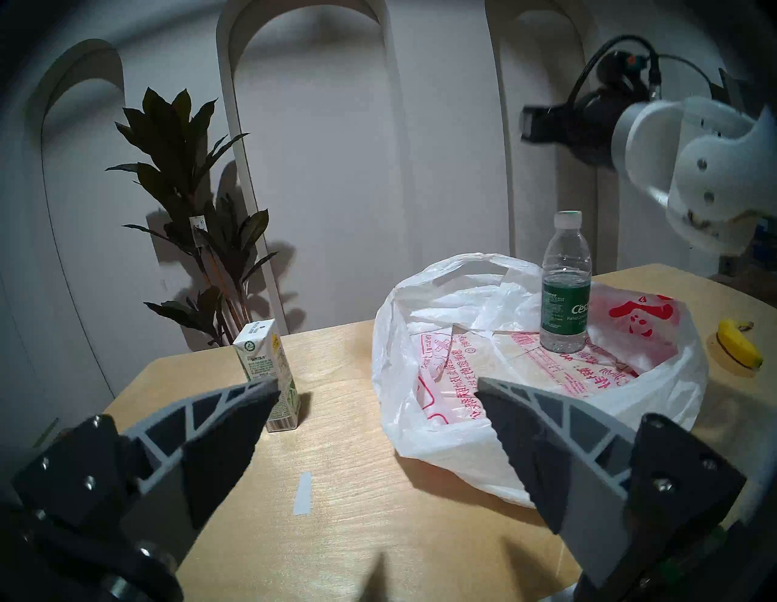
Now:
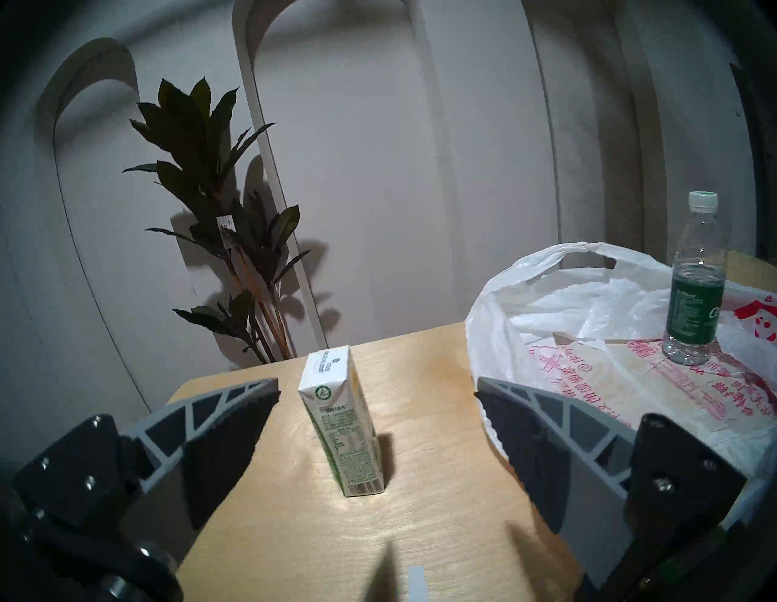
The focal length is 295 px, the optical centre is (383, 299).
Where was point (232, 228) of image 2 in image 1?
[204, 228]
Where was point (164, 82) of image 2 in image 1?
[149, 90]
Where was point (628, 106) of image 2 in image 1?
hidden
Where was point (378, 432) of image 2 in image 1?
[300, 390]
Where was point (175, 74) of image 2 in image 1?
[160, 81]
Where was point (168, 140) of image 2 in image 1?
[149, 143]
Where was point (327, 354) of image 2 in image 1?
[258, 324]
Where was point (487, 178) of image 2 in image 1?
[445, 194]
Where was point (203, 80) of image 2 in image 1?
[185, 92]
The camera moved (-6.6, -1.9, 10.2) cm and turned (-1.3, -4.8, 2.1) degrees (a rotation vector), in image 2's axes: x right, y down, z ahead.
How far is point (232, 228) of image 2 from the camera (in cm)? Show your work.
In image 1: (204, 228)
Lens distortion: too large to triangulate
Depth by eye ≈ 111.9 cm
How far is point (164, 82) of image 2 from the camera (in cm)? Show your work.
In image 1: (149, 90)
Lens distortion: too large to triangulate
Depth by eye ≈ 74.6 cm
